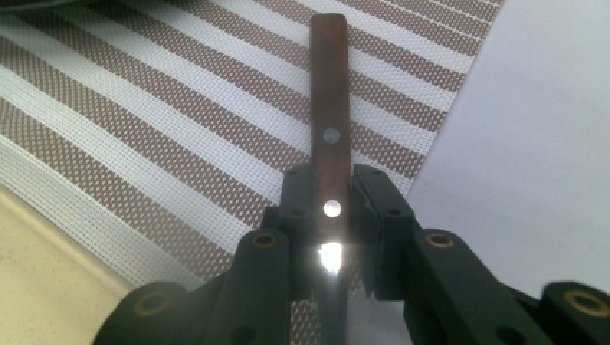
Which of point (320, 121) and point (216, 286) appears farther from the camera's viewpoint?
point (320, 121)

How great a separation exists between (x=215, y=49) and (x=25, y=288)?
111mm

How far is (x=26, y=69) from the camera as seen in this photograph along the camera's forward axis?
0.134 metres

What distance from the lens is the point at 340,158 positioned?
0.298ft

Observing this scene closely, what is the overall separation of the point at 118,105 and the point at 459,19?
0.512 ft

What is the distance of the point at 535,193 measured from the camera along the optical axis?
112 mm

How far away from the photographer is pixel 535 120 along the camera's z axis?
12.4 centimetres

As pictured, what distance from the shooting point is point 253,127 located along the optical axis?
4.84 inches

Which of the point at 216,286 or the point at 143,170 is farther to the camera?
the point at 143,170

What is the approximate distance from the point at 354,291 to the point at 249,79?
0.303ft

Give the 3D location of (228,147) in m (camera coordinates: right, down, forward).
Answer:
(-0.029, -0.009, 0.120)

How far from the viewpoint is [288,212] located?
75mm

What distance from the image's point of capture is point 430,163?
0.384 ft

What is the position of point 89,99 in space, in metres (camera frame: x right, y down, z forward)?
(-0.089, -0.030, 0.128)

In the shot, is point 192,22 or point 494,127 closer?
point 494,127

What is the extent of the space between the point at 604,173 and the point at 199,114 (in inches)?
6.12

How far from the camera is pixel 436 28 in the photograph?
143 mm

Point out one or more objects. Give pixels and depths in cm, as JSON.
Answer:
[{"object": "striped placemat", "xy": [179, 130], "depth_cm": 12.3}, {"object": "brown riveted wooden handle", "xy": [328, 86], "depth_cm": 9.8}]
